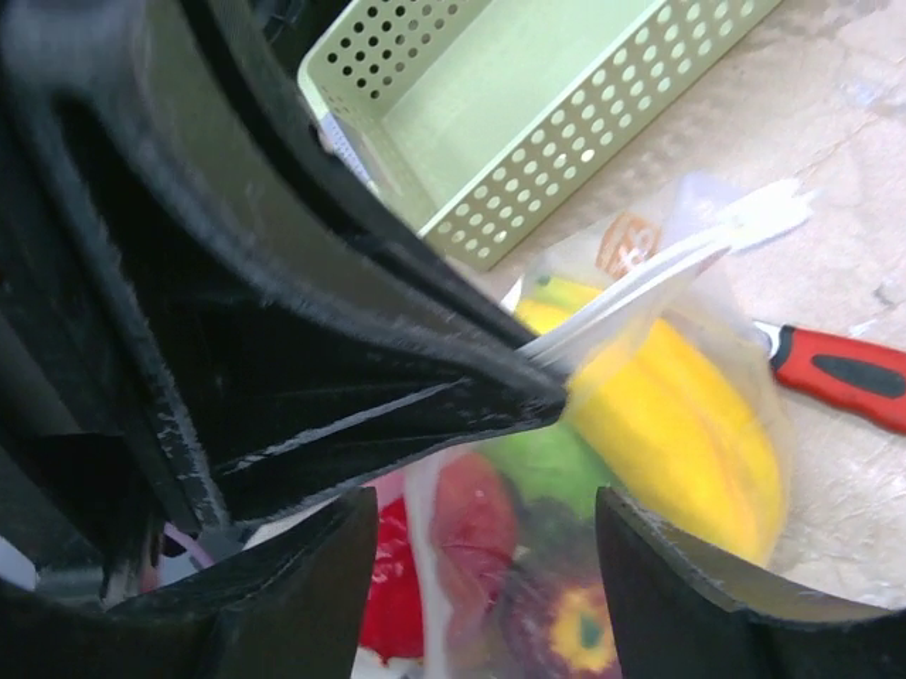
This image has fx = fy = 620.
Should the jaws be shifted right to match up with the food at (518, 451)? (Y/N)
Y
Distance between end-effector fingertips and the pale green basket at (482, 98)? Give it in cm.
39.1
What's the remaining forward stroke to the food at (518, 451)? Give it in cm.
3.8
